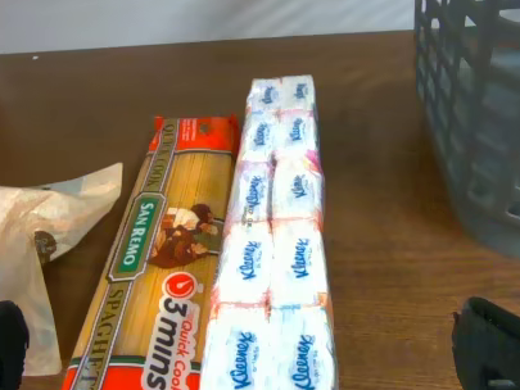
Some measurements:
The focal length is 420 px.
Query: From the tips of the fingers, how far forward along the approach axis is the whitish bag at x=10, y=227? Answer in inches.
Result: 6.5 inches
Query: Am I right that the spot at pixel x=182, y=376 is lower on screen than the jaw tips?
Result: Yes
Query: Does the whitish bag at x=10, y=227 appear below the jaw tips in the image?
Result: No
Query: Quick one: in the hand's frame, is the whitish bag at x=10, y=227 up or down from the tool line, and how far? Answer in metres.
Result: Down by 0.081 metres
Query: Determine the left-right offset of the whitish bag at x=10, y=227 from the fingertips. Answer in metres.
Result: Left by 0.163 metres
